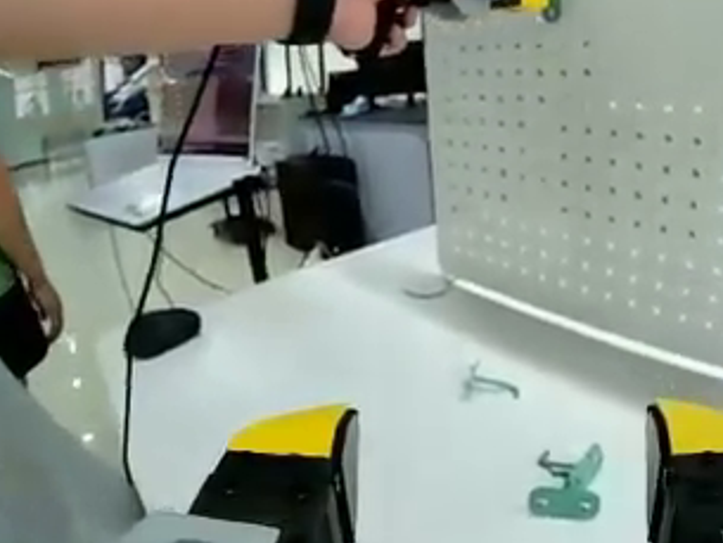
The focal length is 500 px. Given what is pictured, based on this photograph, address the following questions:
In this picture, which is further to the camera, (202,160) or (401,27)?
(202,160)

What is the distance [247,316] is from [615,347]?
411 mm

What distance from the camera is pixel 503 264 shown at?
53.2 centimetres

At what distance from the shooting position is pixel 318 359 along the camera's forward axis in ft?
1.636

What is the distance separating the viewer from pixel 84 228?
12.739ft

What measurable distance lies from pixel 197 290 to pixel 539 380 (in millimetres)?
2450

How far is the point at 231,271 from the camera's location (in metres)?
2.819

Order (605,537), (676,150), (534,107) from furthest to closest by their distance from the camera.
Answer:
1. (534,107)
2. (676,150)
3. (605,537)

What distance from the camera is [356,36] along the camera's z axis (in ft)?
0.936

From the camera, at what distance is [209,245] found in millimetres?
3287

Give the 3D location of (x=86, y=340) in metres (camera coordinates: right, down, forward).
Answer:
(-1.389, 0.394, 2.222)

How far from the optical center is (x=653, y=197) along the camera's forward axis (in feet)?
1.162

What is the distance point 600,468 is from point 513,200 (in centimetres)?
28.7

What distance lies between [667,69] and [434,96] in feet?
0.928

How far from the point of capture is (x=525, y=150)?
17.88 inches

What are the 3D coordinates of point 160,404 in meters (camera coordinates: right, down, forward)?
(-0.198, 0.131, 0.444)

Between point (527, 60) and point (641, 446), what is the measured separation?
35.2cm

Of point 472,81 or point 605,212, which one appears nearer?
point 605,212

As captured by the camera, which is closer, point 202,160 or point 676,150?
point 676,150

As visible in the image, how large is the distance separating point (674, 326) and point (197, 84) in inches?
34.67

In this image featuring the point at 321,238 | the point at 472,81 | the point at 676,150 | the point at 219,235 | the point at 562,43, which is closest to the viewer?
the point at 676,150

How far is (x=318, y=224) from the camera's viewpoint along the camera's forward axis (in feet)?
9.233

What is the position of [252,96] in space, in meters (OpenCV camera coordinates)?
(-0.193, -0.280, 0.793)
